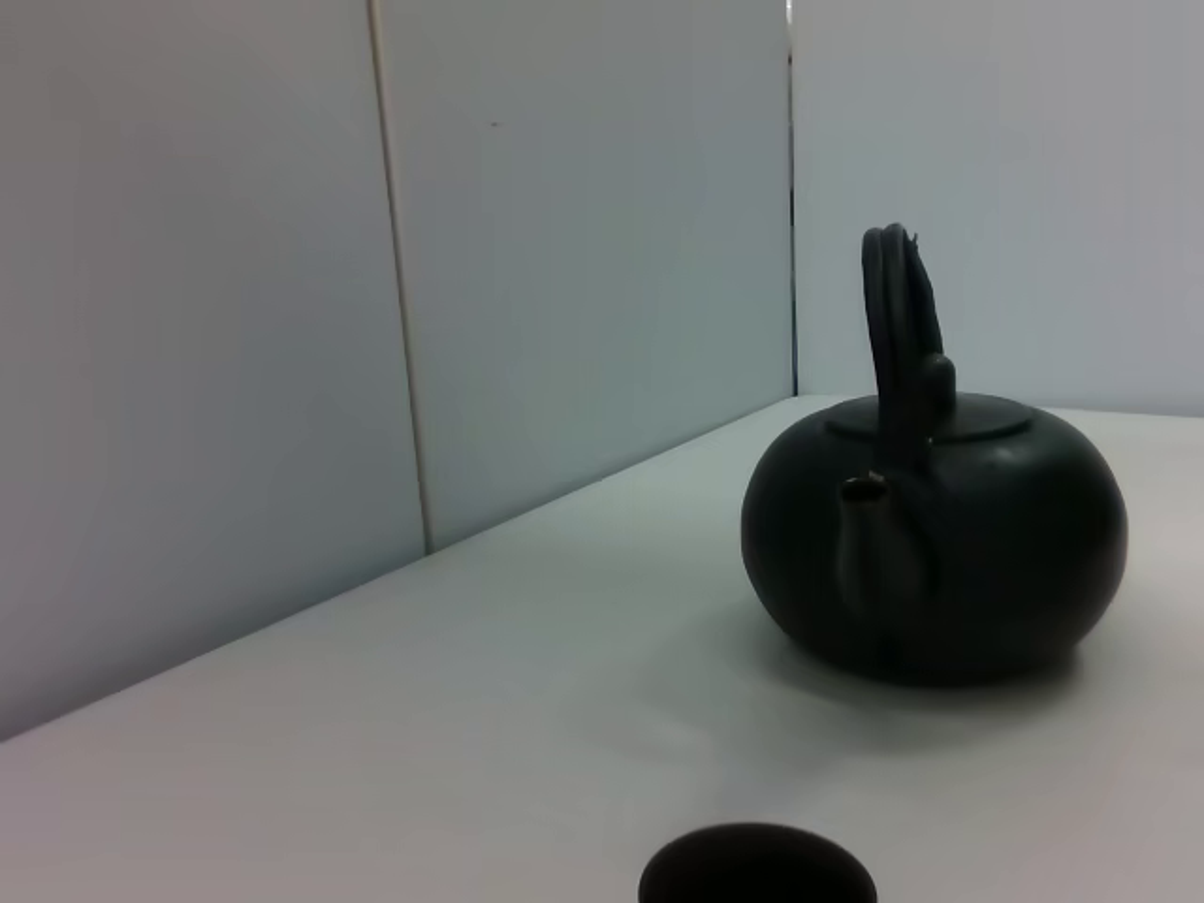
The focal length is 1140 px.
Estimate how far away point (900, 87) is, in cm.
79.6
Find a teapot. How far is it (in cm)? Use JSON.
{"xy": [935, 550], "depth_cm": 36.3}
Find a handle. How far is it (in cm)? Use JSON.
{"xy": [902, 330], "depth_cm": 37.1}
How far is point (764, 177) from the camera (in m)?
0.820
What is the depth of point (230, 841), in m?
0.342
